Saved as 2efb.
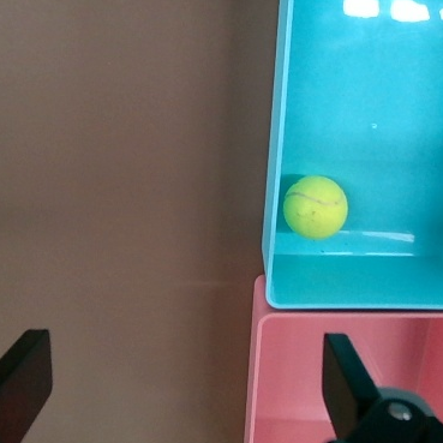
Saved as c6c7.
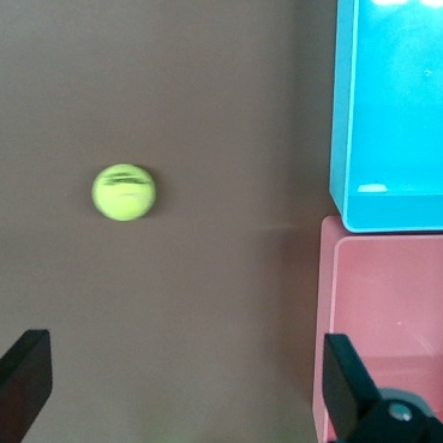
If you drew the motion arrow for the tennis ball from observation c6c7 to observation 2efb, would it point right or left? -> right
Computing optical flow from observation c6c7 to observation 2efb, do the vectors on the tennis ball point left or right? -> right
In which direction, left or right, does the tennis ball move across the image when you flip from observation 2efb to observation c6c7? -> left
